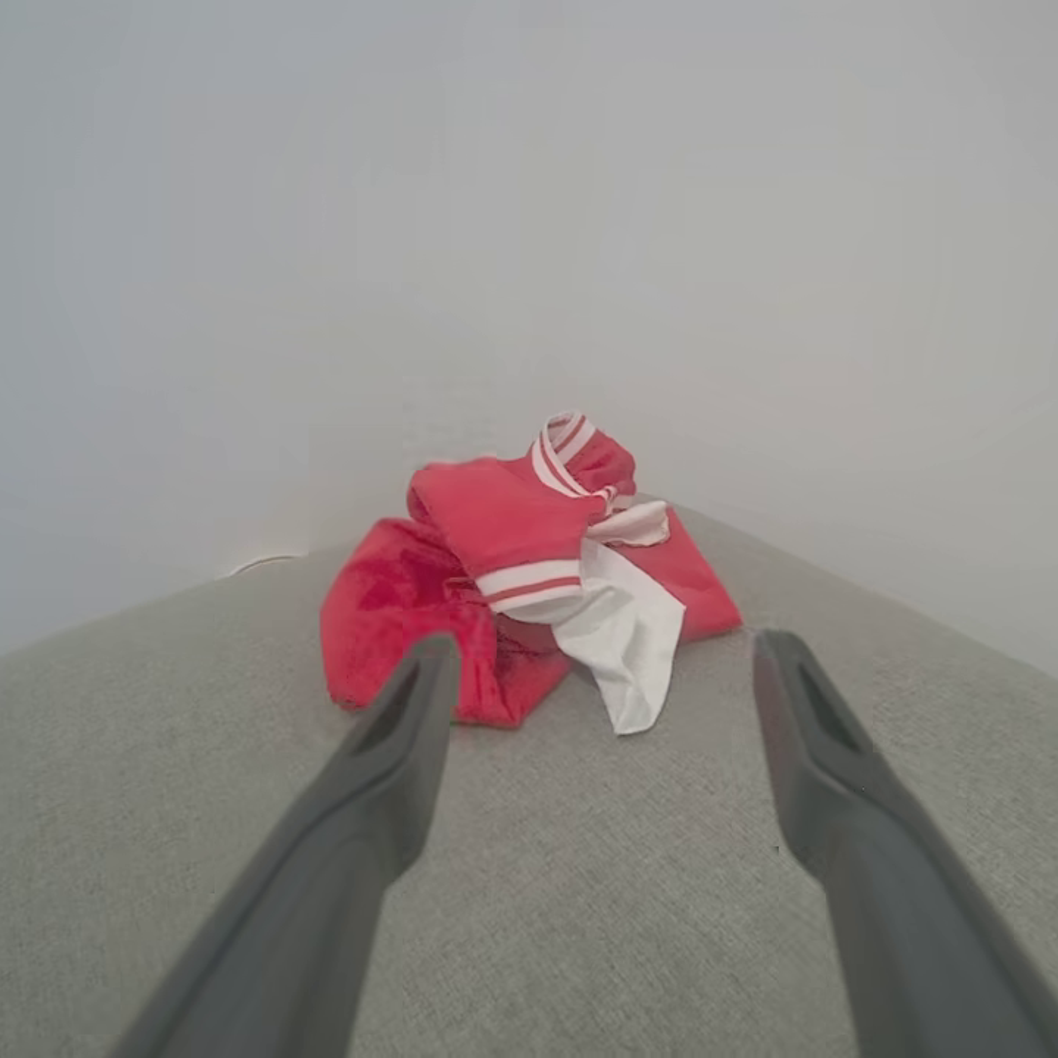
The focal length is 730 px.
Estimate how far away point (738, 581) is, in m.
0.447
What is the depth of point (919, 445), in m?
0.520
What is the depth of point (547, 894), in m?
0.248
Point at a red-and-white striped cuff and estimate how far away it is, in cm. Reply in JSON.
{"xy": [535, 582], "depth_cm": 31.5}
